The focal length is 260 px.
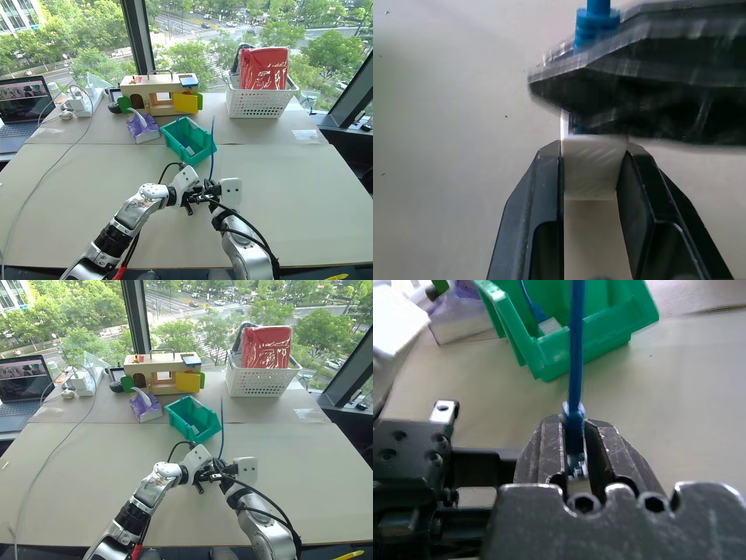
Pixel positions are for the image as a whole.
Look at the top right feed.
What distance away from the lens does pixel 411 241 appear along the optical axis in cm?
9.2

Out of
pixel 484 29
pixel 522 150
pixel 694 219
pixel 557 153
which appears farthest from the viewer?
pixel 484 29

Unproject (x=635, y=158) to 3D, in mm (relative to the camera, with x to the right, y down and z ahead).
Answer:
(23, 6, 78)

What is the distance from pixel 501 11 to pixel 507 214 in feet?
0.471

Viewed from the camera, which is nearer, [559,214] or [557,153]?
[559,214]

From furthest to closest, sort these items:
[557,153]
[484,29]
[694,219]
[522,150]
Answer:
[484,29], [522,150], [557,153], [694,219]

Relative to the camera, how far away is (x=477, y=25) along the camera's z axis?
15.8cm

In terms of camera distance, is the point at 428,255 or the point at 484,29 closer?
the point at 428,255

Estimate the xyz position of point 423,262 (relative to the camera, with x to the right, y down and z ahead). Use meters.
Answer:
(-0.046, 0.041, 0.089)

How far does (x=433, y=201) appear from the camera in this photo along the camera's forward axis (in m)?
0.099

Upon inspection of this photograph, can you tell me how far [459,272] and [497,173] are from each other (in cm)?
3.7

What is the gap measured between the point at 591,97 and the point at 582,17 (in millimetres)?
18

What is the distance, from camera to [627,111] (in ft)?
0.196

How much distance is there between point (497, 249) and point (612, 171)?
0.044 meters

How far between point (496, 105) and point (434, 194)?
1.92 inches

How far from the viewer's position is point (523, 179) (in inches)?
2.89

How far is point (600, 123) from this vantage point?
0.064m

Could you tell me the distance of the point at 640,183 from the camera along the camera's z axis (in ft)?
0.225

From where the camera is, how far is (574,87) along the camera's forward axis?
60 millimetres

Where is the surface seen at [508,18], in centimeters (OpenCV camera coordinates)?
(-3.2, -7.6, 16.0)

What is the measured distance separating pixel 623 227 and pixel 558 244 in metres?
0.025

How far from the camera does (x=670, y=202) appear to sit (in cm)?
6.4

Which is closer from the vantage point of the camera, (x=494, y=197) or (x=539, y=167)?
(x=539, y=167)
